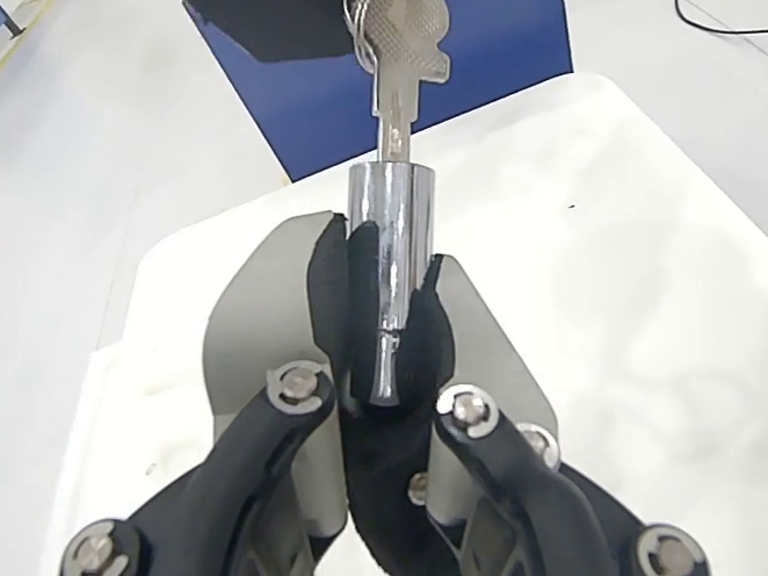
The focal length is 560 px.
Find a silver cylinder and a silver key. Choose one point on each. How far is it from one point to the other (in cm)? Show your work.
Silver cylinder: pixel (386, 193), depth ≈ 12.0 cm
Silver key: pixel (406, 60), depth ≈ 12.9 cm
Offset across the image ≈ 3.2 cm
Depth offset = 12.9 - 12.0 = 0.9 cm
Straight-line distance = sqrt(offset across the image^2 + depth offset^2) = sqrt(3.2^2 + 0.9^2) = 3.3 cm
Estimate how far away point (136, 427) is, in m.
0.470
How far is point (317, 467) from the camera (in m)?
0.089
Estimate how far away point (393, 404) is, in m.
0.113
